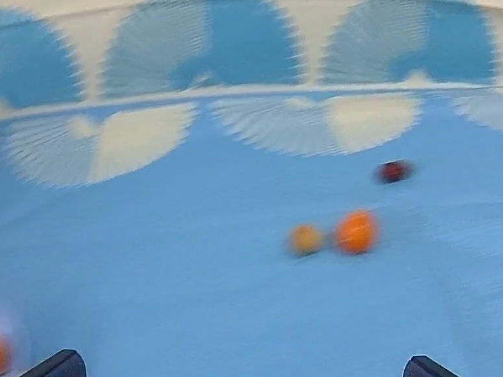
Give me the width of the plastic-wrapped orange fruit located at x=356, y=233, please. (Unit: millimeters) 40
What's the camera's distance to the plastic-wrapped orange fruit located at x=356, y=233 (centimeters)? 41.6
